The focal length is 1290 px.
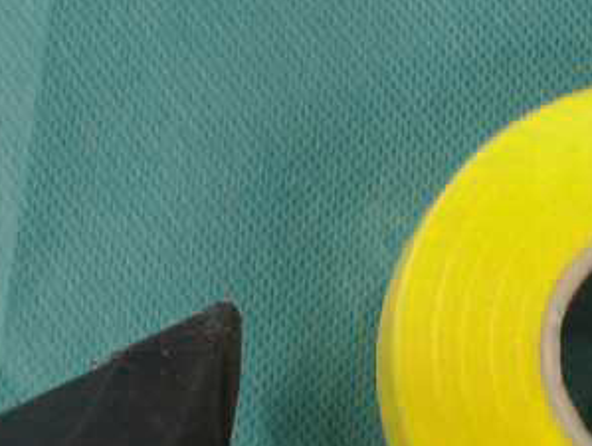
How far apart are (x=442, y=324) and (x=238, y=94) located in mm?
49

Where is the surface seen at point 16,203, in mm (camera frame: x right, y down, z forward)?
(-41, -3, 186)

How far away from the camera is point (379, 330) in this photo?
0.184 m

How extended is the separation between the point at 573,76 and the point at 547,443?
0.195ft

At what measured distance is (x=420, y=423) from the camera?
0.164 m

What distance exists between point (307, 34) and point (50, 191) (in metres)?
0.045

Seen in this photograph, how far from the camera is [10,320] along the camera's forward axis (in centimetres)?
18.2

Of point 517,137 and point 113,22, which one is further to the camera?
point 113,22

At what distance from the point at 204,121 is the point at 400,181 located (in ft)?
0.099

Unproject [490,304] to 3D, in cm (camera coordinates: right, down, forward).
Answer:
(2.5, 1.1, 16.8)

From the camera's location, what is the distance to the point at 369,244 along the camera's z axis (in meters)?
0.188

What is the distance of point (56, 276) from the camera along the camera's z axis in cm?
18.4

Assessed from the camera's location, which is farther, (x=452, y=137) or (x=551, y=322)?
(x=452, y=137)

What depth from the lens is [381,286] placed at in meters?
0.187

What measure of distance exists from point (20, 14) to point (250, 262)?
0.167ft

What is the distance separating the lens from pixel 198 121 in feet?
0.625

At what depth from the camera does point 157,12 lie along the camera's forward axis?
19.4 centimetres

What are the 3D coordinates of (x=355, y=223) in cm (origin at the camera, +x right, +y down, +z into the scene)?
(0.9, 0.0, 18.9)

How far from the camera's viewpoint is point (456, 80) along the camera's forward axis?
0.194 metres

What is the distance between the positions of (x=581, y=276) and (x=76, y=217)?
7.1 cm

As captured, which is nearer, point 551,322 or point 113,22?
point 551,322
